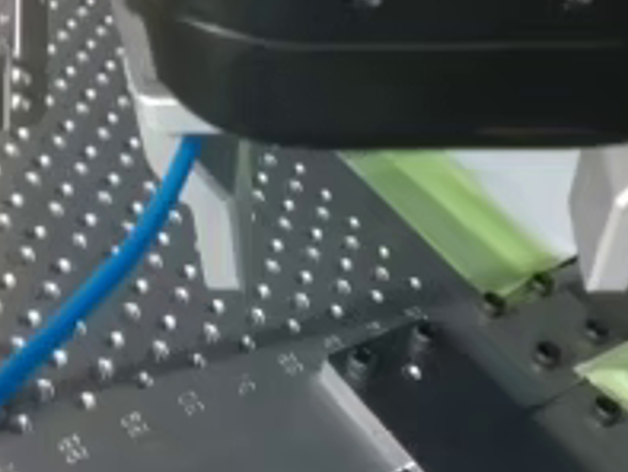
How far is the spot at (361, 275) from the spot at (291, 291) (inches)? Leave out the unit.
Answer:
1.2
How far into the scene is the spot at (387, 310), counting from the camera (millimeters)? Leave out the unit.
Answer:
367
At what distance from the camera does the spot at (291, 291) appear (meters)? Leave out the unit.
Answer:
0.364
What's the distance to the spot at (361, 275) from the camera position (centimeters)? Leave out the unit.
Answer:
37.9
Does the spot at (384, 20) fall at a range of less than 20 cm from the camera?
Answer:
Yes.
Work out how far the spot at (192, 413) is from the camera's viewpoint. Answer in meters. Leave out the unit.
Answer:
0.309
